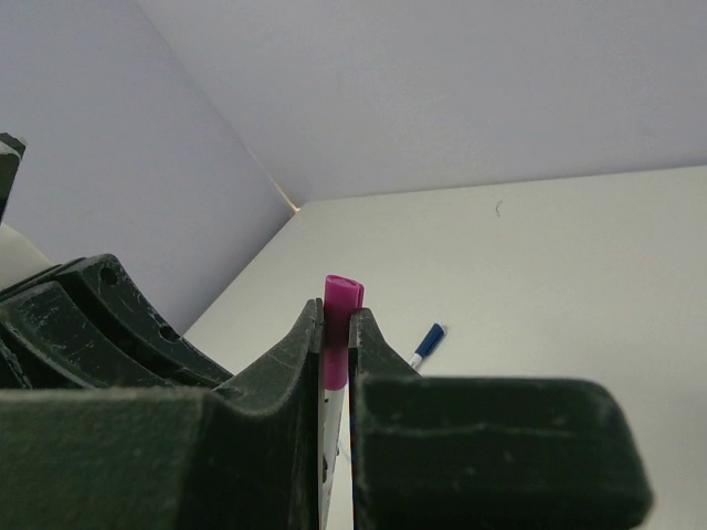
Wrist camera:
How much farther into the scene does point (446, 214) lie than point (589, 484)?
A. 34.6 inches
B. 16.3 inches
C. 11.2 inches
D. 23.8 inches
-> D. 23.8 inches
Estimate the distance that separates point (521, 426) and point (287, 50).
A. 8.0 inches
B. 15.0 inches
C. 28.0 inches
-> C. 28.0 inches
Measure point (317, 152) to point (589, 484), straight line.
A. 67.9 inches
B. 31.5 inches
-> B. 31.5 inches
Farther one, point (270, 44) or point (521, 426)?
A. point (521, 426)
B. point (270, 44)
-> B. point (270, 44)
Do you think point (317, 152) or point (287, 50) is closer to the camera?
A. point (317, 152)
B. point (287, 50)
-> B. point (287, 50)
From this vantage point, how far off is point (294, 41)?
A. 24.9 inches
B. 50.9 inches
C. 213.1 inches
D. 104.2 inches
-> A. 24.9 inches
